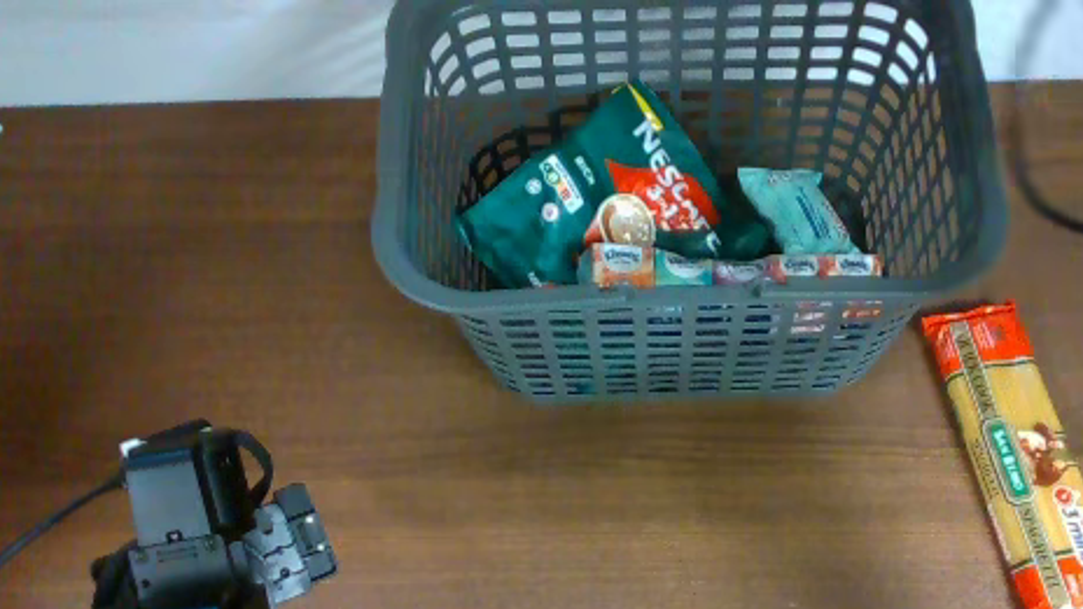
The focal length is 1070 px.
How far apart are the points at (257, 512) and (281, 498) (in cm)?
3.2
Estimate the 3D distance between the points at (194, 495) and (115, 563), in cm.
16.6
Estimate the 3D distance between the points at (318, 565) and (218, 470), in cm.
16.3
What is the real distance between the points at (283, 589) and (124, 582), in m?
0.098
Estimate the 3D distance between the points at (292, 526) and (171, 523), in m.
0.162
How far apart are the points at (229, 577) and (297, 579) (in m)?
0.140
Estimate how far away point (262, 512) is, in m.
0.692
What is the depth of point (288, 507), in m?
0.724
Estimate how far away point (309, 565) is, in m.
0.725
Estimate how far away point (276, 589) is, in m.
0.698
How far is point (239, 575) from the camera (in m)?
0.588
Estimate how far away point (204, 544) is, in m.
0.562
